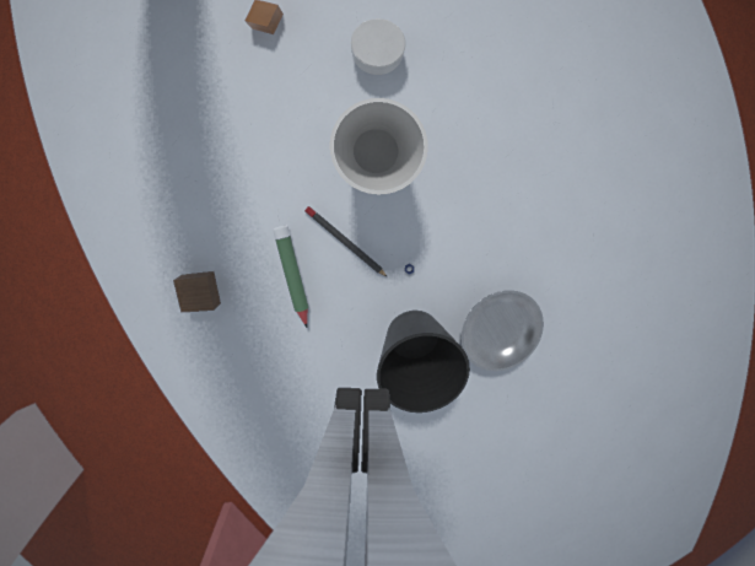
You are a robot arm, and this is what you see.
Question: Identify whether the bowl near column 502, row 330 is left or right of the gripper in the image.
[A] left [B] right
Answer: B

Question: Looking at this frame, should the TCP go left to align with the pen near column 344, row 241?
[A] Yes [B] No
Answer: A

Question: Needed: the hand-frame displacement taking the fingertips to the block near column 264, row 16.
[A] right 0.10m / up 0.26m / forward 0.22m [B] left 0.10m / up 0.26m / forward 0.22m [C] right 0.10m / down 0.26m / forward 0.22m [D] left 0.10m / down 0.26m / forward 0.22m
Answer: B

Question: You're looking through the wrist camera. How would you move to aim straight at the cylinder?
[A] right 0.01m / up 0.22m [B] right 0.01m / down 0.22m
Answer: A

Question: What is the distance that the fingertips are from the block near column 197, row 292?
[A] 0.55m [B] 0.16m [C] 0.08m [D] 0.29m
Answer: D

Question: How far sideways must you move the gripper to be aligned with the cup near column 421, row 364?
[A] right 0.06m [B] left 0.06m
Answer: A

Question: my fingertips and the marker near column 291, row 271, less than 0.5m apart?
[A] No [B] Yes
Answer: B

